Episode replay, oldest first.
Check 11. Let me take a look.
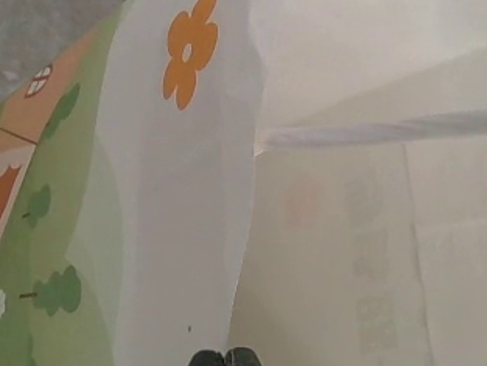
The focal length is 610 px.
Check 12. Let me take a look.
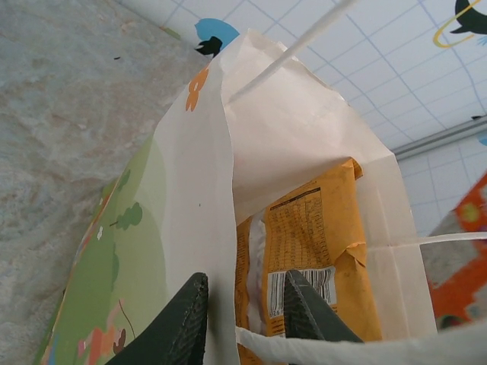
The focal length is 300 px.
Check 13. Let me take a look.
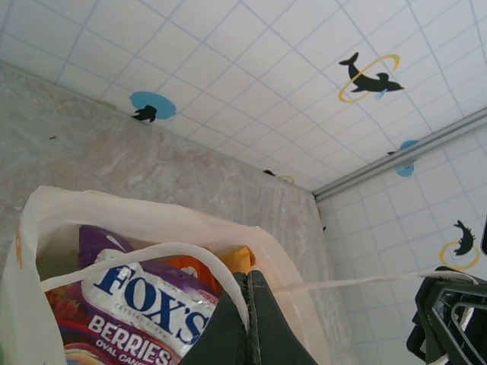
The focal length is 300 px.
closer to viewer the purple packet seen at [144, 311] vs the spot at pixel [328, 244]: purple packet seen at [144, 311]
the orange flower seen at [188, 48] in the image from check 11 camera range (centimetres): 12
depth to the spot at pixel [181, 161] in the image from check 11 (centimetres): 12
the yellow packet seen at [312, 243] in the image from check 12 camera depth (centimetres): 19
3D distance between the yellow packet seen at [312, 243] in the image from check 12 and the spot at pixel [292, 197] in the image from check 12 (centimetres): 4
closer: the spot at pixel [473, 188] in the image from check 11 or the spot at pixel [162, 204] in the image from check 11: spot at pixel [162, 204] in the image from check 11
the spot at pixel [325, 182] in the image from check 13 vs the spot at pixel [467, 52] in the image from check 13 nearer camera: spot at pixel [467, 52] in the image from check 13
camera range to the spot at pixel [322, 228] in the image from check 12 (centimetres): 19
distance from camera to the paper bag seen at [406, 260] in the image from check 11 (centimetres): 22
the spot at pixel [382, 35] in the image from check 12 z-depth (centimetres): 51
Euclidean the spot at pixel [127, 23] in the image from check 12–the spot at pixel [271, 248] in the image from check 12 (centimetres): 39
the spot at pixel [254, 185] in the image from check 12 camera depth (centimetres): 23
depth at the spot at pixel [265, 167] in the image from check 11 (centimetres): 25
